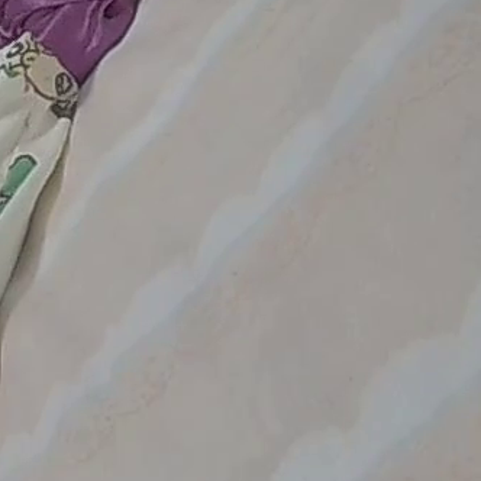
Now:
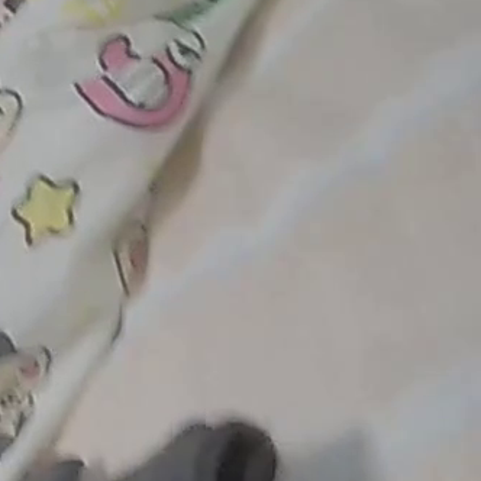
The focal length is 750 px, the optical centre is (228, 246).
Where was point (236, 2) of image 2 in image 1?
[23, 199]
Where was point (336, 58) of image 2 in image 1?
[85, 272]
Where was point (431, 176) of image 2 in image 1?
[136, 406]
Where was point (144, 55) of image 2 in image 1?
out of view
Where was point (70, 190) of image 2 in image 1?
out of view
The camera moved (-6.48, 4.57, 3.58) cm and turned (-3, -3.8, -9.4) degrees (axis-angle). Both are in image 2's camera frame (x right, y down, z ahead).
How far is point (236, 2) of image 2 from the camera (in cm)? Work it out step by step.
Match in image 1: (23, 199)
Lens distortion: too large to triangulate
Depth by eye ≈ 26.8 cm
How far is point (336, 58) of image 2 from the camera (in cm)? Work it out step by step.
Match in image 1: (85, 272)
Lens distortion: small
Corrected for the turn = (85, 272) rotated by (3, 3.8, 9.4) degrees = (137, 213)
Disparity in x = 137 − 336 = -199 px
Pixels from centre = 137 − 228 = -91 px
Depth = (focal length × move right − pixels from centre × move ahead) ÷ disparity = (750 × (-6.48) − (-91) × 3.58) ÷ (-199) = (-4860 − (-325.78)) ÷ (-199) = -4534.22 ÷ (-199) = 22.8 cm
